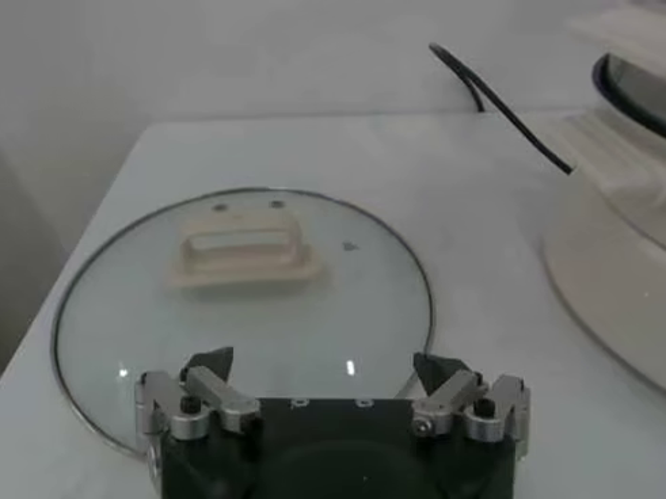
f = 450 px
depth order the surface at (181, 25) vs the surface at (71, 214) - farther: the surface at (71, 214)
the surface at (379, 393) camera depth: 0.28 m
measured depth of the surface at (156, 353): 0.29 m
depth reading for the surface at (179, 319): 0.31 m
